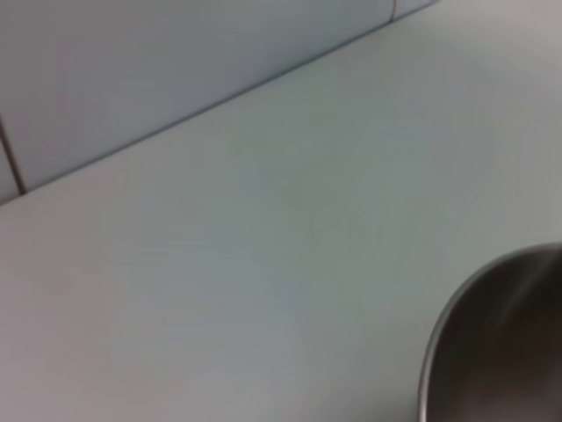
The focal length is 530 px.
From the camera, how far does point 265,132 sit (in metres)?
0.42

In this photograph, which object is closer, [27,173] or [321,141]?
[27,173]

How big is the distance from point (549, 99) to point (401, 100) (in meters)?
0.14

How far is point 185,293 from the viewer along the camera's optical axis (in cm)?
31.7

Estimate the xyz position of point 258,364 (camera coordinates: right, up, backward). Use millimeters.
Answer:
(-9, -82, -290)

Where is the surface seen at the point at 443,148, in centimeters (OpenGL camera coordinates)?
(13.2, 5.1, -42.2)

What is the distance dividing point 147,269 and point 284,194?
10.8 centimetres

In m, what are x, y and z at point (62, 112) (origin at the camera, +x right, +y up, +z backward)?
(-0.133, 0.064, -0.339)

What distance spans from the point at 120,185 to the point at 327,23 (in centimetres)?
23.9

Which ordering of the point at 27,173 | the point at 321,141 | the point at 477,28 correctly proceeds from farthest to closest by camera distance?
the point at 477,28 > the point at 321,141 > the point at 27,173

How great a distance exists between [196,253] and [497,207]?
214mm

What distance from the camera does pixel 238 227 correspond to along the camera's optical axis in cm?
35.3

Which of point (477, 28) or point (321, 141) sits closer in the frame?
point (321, 141)

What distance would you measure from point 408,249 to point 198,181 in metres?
0.15

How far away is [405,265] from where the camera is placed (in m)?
0.34

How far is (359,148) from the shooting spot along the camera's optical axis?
415 millimetres

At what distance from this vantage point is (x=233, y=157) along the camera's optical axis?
1.299 ft

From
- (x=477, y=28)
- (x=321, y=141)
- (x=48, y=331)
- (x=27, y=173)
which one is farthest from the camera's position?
(x=477, y=28)

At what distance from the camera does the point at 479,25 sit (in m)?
0.56

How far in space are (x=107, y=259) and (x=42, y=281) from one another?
38 millimetres

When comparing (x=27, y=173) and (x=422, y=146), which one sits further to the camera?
(x=422, y=146)

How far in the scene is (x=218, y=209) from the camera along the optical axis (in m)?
0.36

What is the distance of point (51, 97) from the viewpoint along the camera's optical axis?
32.7 cm
